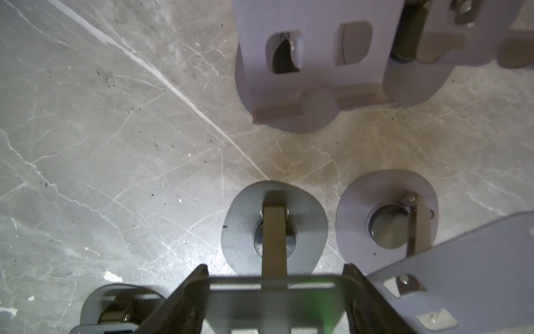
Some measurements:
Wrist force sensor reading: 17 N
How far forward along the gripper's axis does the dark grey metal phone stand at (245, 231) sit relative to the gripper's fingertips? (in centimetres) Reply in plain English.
To be level with the dark grey metal phone stand at (245, 231), the gripper must still advance 5.1 cm.

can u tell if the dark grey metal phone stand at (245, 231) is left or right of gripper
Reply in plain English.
For alignment with the dark grey metal phone stand at (245, 231), the direction of travel is left.

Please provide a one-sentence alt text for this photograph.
Several metal stands with rounded bases are seen from above on a grey, white-veined surface, with dark gripper fingers at the lower edge.

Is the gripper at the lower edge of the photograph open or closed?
The gripper is open, with its dark fingers spread apart.

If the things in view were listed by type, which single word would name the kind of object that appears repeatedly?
Stands

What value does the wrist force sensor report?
17 N

